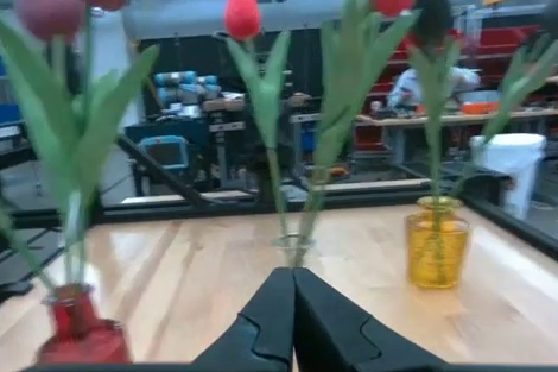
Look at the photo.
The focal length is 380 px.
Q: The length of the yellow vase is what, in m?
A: Measured end to end, the yellow vase is approximately 0.100 meters.
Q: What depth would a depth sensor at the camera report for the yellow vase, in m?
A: The range from the camera to the yellow vase is 0.439 meters.
